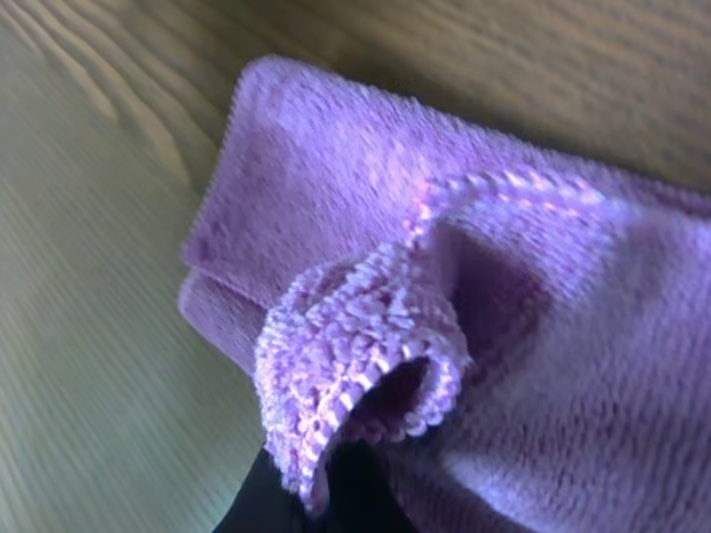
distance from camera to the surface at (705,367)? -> 12.5 centimetres.
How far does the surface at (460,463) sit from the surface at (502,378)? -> 2.3 centimetres.
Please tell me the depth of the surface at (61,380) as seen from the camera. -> 23.0 centimetres.
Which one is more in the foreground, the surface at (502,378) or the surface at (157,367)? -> The surface at (502,378).
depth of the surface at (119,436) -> 21.2 centimetres.
